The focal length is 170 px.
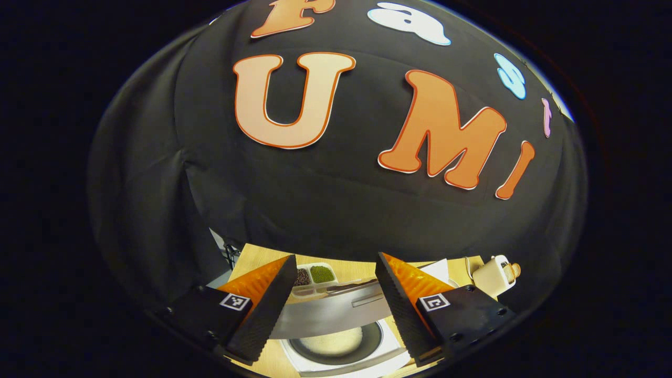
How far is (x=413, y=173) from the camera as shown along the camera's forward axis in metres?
0.410

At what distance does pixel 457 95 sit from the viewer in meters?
0.262

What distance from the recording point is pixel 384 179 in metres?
0.431

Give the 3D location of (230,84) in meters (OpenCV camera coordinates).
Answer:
(-0.304, -0.350, 0.315)

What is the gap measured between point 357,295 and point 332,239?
19.15 inches

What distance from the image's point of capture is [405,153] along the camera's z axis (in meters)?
0.377

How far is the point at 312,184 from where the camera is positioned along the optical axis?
46.8 cm

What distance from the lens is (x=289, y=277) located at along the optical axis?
4.79 inches

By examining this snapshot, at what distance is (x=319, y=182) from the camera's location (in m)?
0.461

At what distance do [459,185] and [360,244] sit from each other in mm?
424

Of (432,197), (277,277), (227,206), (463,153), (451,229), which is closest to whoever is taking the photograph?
(277,277)

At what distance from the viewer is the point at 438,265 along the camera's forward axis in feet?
0.451

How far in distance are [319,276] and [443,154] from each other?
1.760ft

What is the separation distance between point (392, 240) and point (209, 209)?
2.638 ft

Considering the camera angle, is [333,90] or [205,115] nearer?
[333,90]

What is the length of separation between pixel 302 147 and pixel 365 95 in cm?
21.0

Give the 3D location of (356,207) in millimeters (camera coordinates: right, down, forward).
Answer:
(63, 57, 498)

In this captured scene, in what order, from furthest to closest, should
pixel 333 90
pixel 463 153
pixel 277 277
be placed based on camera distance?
pixel 463 153 > pixel 333 90 > pixel 277 277

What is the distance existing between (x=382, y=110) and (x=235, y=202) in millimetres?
660

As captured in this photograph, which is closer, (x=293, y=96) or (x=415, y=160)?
(x=293, y=96)

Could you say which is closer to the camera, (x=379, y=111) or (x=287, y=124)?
(x=379, y=111)

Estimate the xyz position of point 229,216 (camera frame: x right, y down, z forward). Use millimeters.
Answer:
(-490, 134, 660)

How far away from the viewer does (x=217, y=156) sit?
473mm
